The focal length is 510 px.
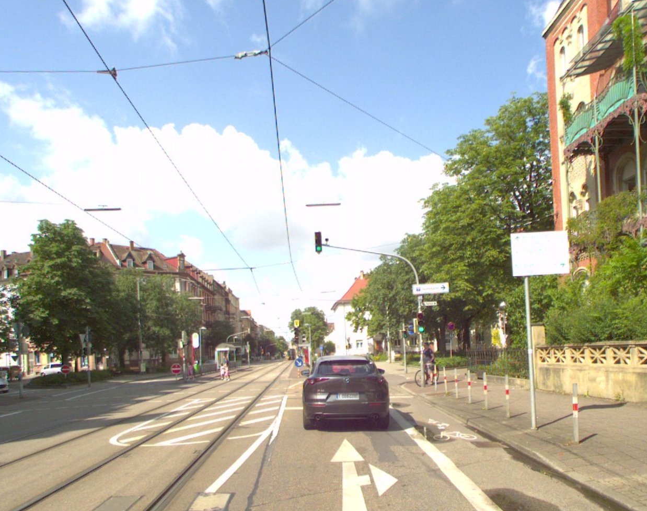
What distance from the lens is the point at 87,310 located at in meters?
41.1

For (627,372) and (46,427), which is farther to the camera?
(46,427)

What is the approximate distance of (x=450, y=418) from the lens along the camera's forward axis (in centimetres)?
1122

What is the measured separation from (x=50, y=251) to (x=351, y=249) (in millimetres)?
30752

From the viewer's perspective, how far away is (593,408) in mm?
10345

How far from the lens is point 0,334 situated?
55337 millimetres

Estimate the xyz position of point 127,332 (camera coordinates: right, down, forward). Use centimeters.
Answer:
(-2019, 799, 5197)

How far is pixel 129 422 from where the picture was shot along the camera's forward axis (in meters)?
12.1

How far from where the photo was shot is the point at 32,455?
318 inches

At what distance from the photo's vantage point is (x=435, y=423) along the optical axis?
1055cm

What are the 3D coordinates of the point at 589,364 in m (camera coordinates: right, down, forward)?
(6.79, 2.74, 12.51)

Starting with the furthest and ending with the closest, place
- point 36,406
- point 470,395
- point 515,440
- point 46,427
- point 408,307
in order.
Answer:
point 408,307 > point 36,406 > point 470,395 > point 46,427 > point 515,440

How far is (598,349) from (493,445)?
5901 mm

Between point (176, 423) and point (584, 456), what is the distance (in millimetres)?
8806

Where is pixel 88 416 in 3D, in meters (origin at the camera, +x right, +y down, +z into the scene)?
(-6.87, 4.63, 14.30)

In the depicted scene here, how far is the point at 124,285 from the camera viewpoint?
59798 mm

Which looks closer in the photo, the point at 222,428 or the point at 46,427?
the point at 222,428

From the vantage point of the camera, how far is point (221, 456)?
23.8ft

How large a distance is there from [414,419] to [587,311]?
580 centimetres

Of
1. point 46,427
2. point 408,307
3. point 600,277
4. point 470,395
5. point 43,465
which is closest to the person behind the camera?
point 43,465

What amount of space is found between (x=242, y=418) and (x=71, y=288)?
1362 inches

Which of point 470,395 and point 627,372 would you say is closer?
point 627,372

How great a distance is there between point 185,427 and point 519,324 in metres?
12.0
